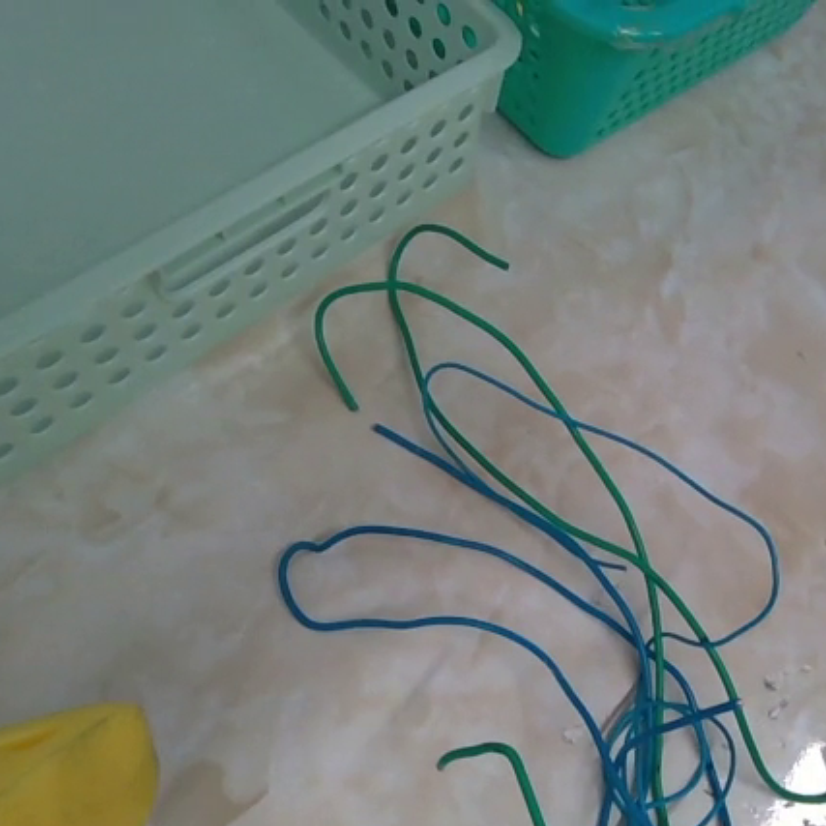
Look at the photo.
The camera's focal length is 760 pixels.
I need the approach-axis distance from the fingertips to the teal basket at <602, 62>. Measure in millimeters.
268
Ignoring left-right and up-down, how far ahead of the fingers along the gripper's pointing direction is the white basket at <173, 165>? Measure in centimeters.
28.4
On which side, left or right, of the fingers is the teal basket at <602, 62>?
right
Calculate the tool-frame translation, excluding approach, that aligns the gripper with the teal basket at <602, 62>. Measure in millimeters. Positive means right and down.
27, -85
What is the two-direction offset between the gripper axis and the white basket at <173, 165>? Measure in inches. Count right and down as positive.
-6.2, -1.9
